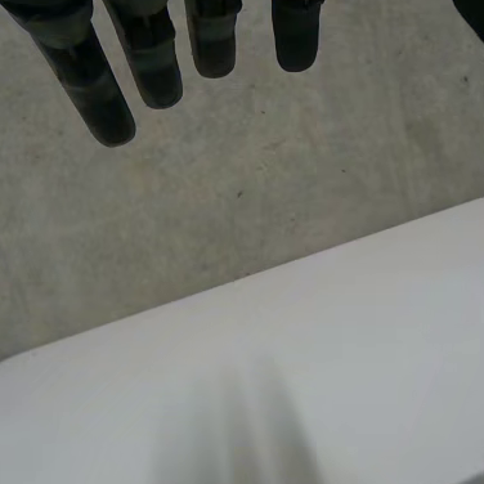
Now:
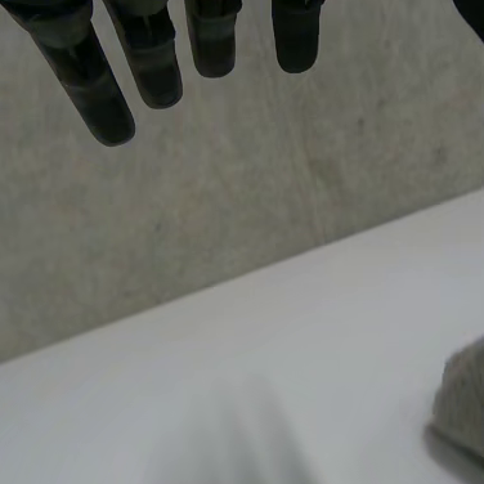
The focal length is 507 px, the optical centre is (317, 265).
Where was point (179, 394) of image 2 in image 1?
[284, 381]
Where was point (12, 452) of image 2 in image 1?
[97, 438]
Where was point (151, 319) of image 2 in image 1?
[231, 295]
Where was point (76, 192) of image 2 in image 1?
[154, 152]
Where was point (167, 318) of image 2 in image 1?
[250, 294]
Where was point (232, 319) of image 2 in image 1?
[328, 297]
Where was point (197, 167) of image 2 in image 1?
[285, 127]
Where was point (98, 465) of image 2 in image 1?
[202, 462]
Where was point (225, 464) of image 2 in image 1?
[364, 473]
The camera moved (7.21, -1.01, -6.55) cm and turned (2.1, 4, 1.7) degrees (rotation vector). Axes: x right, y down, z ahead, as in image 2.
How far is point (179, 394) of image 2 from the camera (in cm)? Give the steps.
In image 1: (284, 381)
Lens distortion: small
Without the rotation = (284, 381) rotated by (-2.1, -4, -1.7) degrees = (252, 403)
Parallax in x = 252 − 179 = 73 px
Pixels from centre = 252 − 317 = -65 px
Depth = (focal length × move right − pixels from centre × move ahead) ÷ parallax = (507 × 7.21 − (-65) × (-6.55)) ÷ 73 = (3655.47 − 425.75) ÷ 73 = 3229.72 ÷ 73 = 44.2 cm
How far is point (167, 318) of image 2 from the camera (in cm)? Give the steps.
In image 1: (250, 294)
Lens distortion: small
Without the rotation = (250, 294) rotated by (-2.1, -4, -1.7) degrees = (215, 316)
Parallax in x = 215 − 167 = 48 px
Pixels from centre = 215 − 317 = -102 px
Depth = (focal length × move right − pixels from centre × move ahead) ÷ parallax = (507 × 7.21 − (-102) × (-6.55)) ÷ 48 = (3655.47 − 668.1) ÷ 48 = 2987.37 ÷ 48 = 62.2 cm
